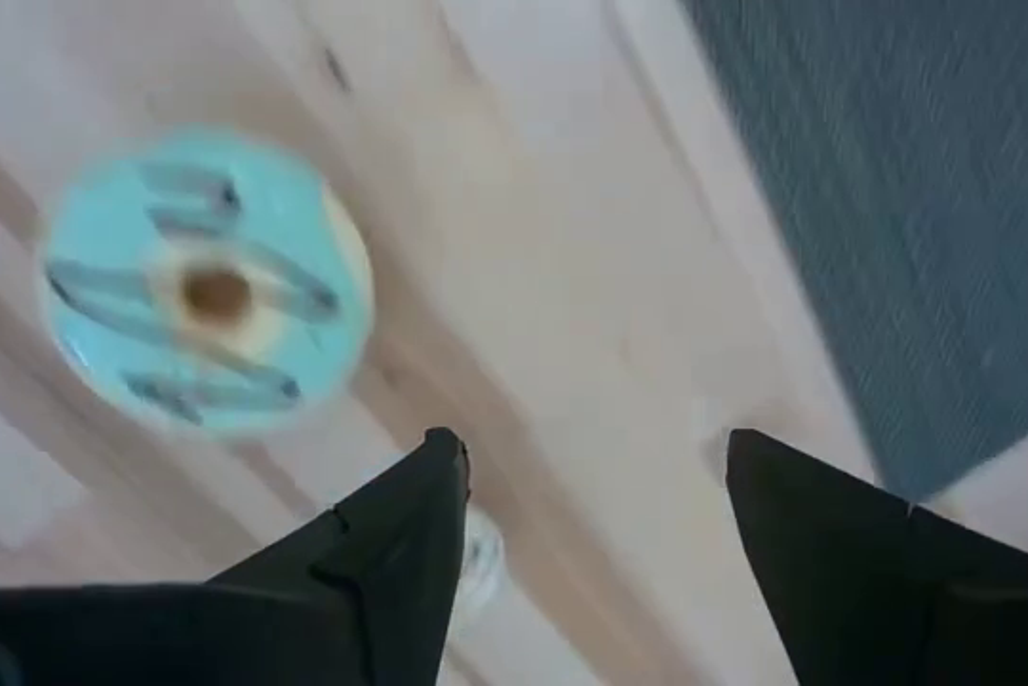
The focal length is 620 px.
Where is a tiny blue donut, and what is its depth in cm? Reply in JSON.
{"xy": [206, 292], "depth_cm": 16.0}
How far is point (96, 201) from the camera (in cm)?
14.8
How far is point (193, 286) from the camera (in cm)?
15.8
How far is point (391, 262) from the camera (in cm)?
19.2
